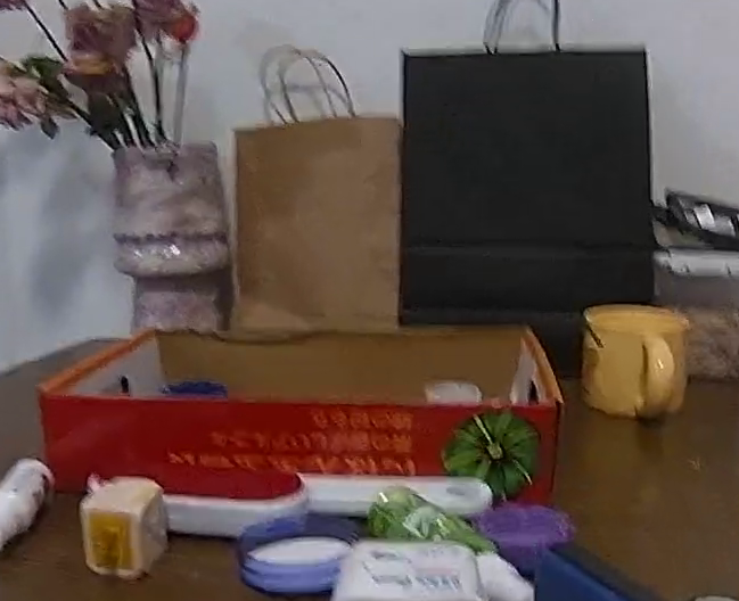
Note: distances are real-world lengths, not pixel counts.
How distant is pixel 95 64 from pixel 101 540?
565 millimetres

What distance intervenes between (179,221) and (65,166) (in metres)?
0.269

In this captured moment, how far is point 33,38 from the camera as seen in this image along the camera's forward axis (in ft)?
3.448

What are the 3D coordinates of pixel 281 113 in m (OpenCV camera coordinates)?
(-0.101, -0.222, 0.985)

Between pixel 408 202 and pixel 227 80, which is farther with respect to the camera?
pixel 227 80

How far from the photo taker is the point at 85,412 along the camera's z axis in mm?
510

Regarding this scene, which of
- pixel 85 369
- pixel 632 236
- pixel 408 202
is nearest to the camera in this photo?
pixel 85 369

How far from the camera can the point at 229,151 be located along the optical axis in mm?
1007

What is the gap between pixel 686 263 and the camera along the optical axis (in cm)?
78.1

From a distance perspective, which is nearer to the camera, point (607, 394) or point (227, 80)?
point (607, 394)

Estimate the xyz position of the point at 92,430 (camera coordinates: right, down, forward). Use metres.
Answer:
(-0.174, 0.082, 0.512)

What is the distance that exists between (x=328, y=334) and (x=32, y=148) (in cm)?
60.6

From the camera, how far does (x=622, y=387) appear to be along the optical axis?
688 millimetres

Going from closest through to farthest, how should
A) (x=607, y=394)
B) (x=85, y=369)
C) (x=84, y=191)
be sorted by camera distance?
(x=85, y=369) < (x=607, y=394) < (x=84, y=191)

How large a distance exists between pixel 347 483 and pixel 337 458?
19 mm

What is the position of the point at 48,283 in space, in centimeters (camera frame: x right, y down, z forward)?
(-44.0, -2.6, 111.1)

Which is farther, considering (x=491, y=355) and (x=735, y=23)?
(x=735, y=23)

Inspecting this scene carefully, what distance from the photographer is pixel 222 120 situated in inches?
39.64

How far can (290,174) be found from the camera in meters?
0.937

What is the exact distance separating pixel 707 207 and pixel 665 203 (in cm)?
4.9

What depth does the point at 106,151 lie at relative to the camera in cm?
105.6

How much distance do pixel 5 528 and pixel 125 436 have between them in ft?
0.339

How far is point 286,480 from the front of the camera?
1.587 feet
